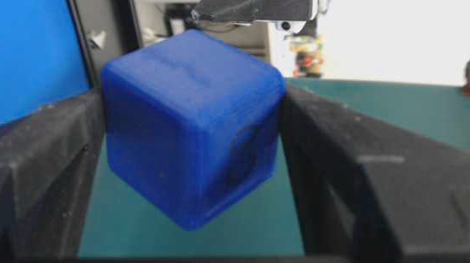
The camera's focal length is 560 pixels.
* **the block at [192, 128] - width:** 2.1 in.
* **the block at [192, 128] depth (from camera):** 5.1 in.
